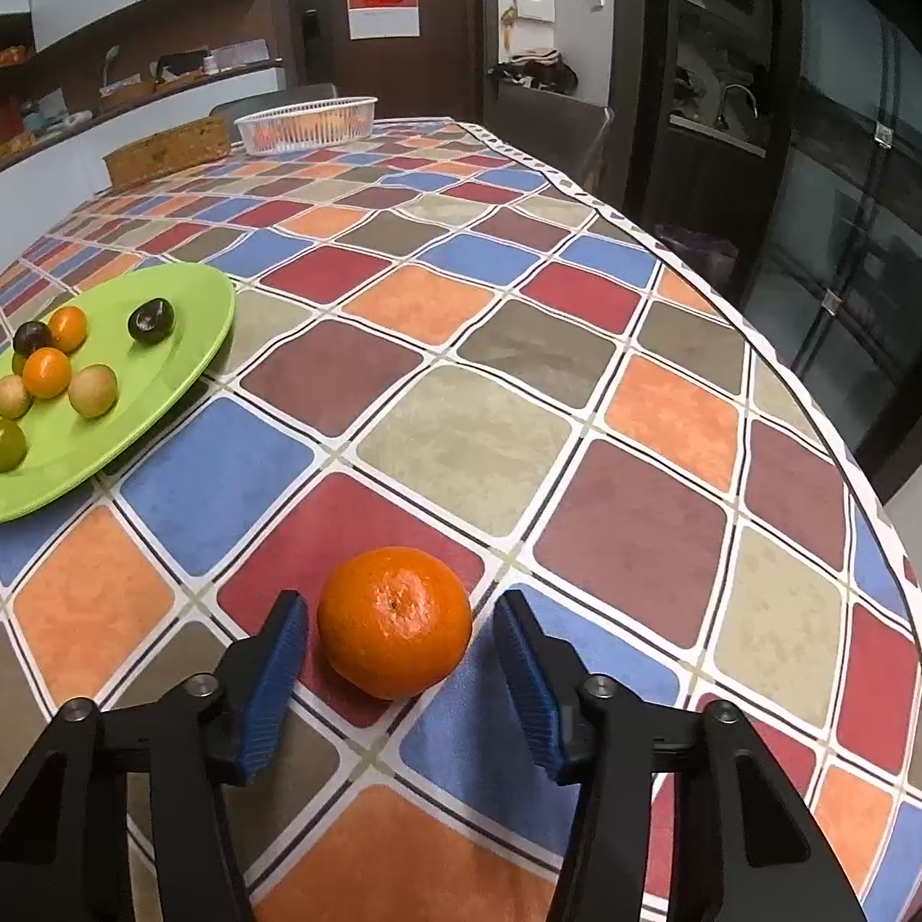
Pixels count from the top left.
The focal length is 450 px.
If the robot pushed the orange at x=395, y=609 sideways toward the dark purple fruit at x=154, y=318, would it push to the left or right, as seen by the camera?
left
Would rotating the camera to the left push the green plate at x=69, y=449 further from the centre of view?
no
